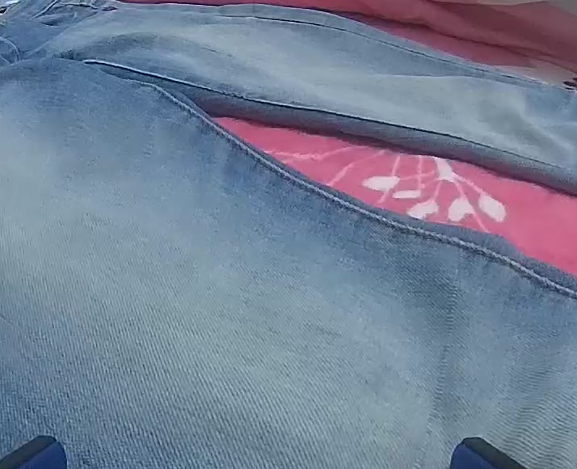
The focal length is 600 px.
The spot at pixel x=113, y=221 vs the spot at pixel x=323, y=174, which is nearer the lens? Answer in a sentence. In the depth comparison of the spot at pixel x=113, y=221 and the spot at pixel x=323, y=174, the closer one is the spot at pixel x=113, y=221.
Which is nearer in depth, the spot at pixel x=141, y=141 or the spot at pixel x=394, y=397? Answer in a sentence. When the spot at pixel x=141, y=141 and the spot at pixel x=394, y=397 are compared by distance to the camera, the closer is the spot at pixel x=394, y=397.
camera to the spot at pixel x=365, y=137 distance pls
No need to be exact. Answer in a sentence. The range from the camera to the spot at pixel x=365, y=137 is 304 mm.
